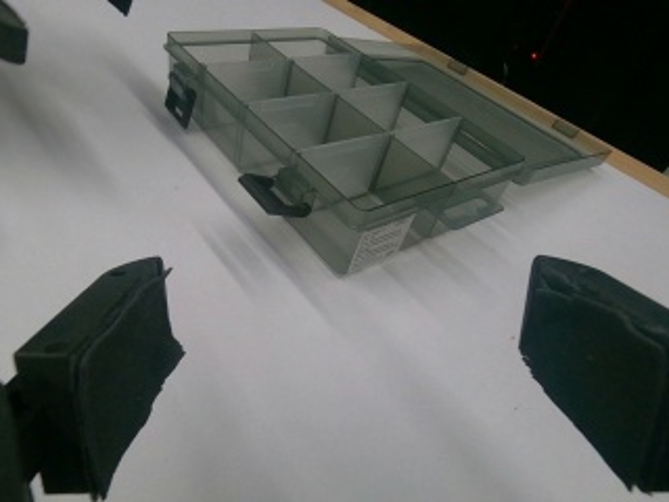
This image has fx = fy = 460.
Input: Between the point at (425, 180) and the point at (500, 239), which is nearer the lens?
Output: the point at (425, 180)
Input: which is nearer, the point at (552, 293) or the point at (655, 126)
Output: the point at (552, 293)
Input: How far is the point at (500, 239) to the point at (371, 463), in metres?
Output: approx. 0.165 metres
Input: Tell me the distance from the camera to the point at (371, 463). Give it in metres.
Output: approx. 0.157 metres
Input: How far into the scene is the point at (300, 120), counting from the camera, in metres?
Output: approx. 0.264 metres
